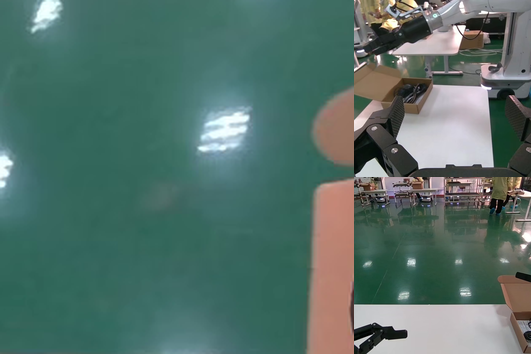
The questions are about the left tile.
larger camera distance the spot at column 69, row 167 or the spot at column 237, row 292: the spot at column 69, row 167
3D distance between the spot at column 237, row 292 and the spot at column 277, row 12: 0.75 m
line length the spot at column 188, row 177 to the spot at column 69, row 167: 0.31 m
